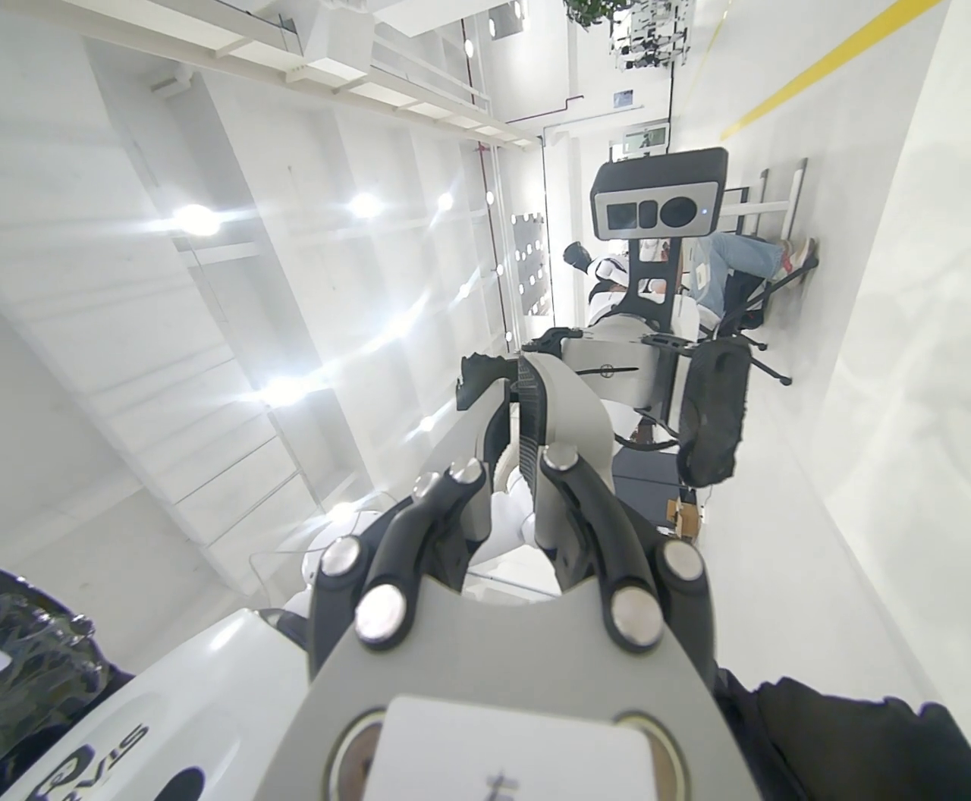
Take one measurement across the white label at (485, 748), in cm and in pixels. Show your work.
Physical span: about 3.6 cm
Edges: (377, 748), (649, 748)
Apparent span = 649 - 377 = 272 px
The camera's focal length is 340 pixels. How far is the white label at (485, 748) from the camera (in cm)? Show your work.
Depth = focal length * physical span / apparent span = 340 * 3.6 / 272 = 4.5 cm
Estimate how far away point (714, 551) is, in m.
3.31
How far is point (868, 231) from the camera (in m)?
1.35
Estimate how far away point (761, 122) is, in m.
2.54
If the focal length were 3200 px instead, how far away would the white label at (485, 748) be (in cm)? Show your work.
Depth = focal length * physical span / apparent span = 3200 * 3.6 / 272 = 42.4 cm
